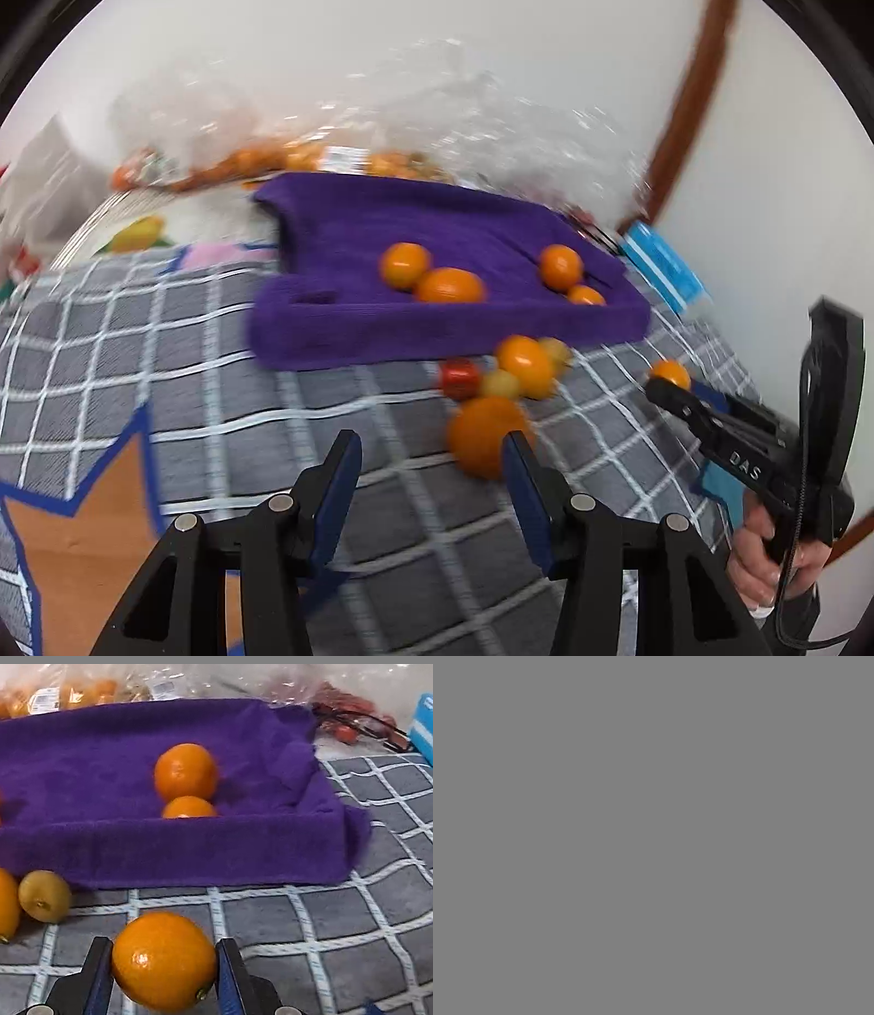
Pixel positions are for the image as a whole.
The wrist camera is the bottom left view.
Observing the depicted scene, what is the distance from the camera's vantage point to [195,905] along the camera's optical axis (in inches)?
6.97

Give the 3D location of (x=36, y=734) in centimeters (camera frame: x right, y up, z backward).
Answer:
(-18.0, 11.1, -31.7)

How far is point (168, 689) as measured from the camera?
0.361 m

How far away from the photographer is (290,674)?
34.2 cm

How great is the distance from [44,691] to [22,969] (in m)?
0.380

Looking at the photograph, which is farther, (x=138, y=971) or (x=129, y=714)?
(x=129, y=714)

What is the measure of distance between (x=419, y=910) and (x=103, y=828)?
0.171 meters

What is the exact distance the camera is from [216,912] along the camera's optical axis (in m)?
0.173

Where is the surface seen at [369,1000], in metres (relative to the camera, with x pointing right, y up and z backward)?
(0.069, -0.068, -0.133)

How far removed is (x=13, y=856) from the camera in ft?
0.548

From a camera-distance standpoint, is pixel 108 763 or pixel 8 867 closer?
pixel 8 867

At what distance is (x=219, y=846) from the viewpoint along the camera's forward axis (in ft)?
0.584

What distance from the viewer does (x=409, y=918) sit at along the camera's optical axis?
16.4 centimetres

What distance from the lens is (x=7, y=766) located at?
0.295 meters

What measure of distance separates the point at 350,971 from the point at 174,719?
0.904ft

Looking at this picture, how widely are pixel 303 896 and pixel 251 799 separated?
3.44 inches

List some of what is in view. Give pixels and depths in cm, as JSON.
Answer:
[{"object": "purple towel-lined tray", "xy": [100, 858], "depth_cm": 17.4}]

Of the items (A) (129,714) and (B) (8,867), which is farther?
(A) (129,714)
